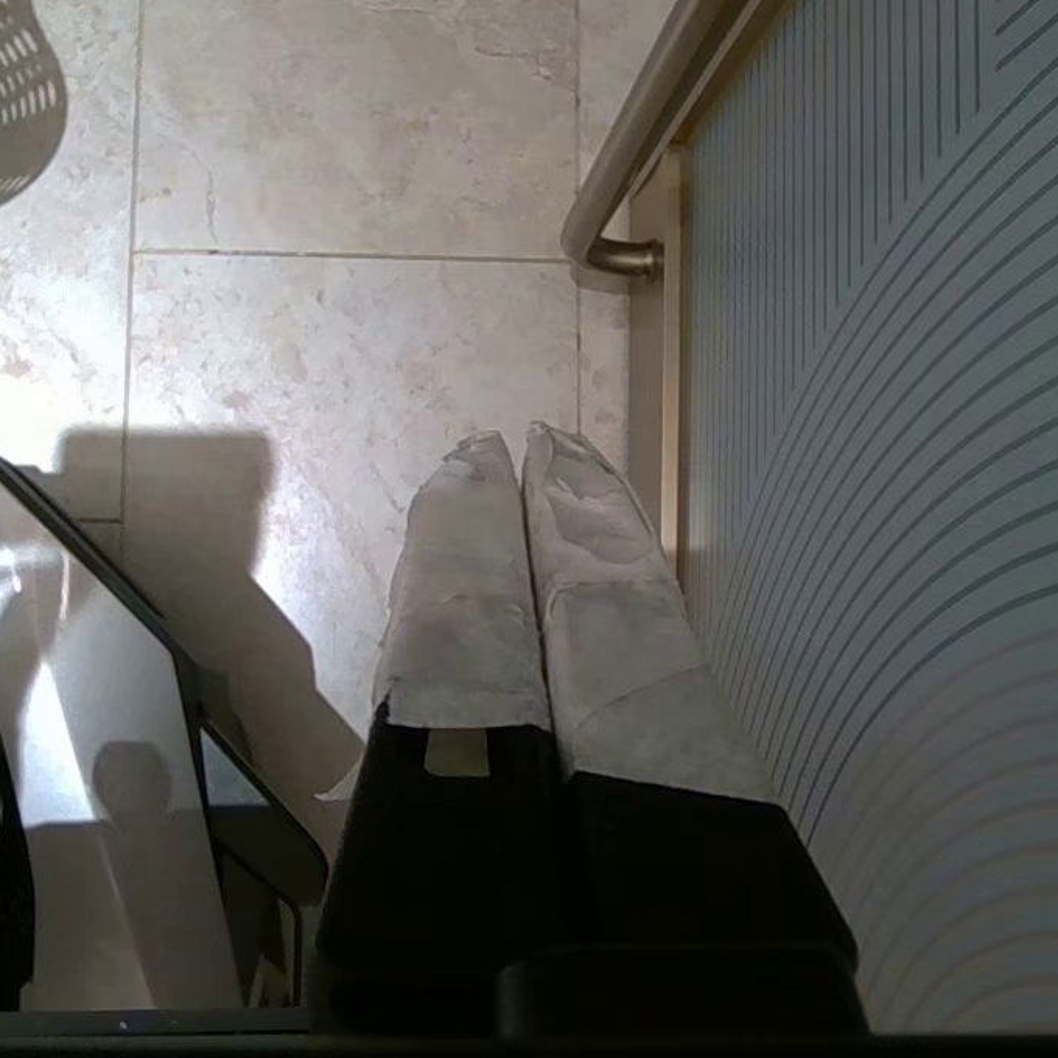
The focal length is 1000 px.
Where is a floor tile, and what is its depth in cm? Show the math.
Pixel: (358, 64)
Edges: (143, 98), (574, 98)
Size in the image = 574 − 143 = 431 px
Real size ≈ 32.2 cm
Distance = focal length × real size ÷ size in the image = 1000 × 32.2 ÷ 431 = 74.7 cm
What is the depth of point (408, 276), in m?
0.738
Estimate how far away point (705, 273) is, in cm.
59.3
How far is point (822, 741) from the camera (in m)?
0.417
